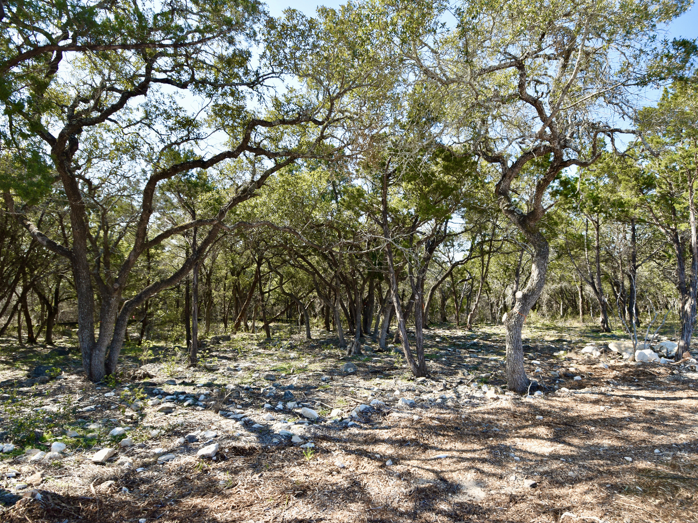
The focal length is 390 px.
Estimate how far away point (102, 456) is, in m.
4.473
